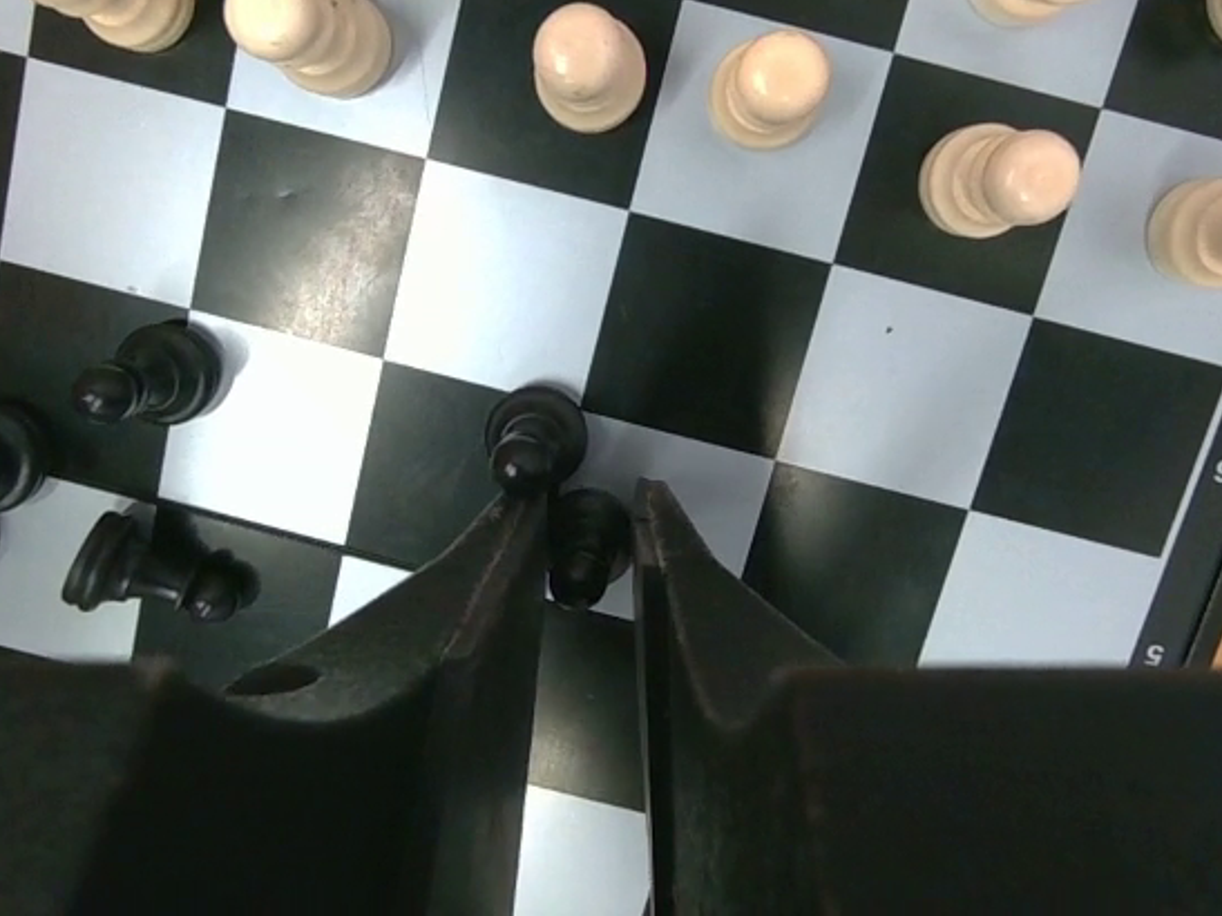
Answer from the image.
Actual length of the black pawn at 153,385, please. 0.9 inches.
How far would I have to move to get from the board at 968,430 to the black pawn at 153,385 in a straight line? 4.9 inches or so.
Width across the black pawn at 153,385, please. Looks like 0.6 inches.
